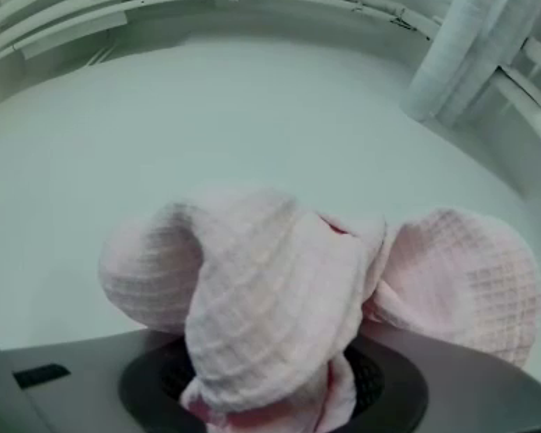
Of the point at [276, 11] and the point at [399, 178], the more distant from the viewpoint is the point at [276, 11].
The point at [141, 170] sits 0.529 metres from the camera.
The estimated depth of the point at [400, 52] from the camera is 1.044 metres.
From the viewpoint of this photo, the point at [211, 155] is 0.566 metres away.
